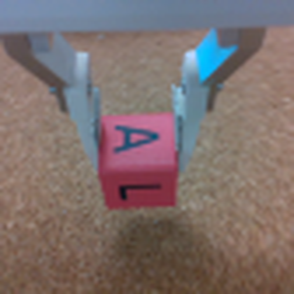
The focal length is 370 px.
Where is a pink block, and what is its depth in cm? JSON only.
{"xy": [138, 162], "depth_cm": 17.2}
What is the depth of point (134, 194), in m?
0.19
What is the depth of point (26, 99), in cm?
32.6
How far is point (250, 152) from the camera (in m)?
0.26
